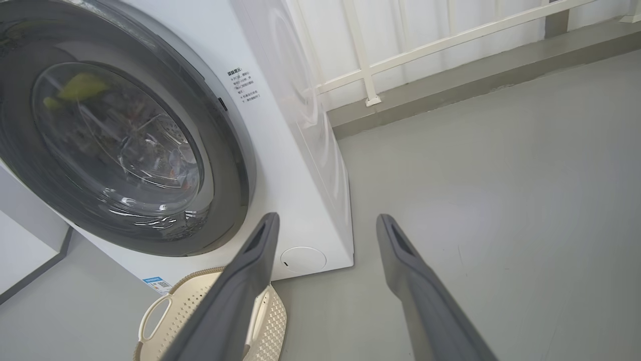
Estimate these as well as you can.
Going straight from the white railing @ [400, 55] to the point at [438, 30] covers 7.3 inches.
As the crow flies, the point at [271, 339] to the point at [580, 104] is 41.1 inches.
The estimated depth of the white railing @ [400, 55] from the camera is 39.1 inches.
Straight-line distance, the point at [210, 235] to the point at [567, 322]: 23.1 inches.
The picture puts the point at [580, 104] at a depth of 27.5 inches.
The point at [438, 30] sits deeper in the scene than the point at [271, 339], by 21.6 inches.
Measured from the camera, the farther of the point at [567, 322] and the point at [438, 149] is the point at [438, 149].
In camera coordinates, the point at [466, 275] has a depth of 18.1 inches.
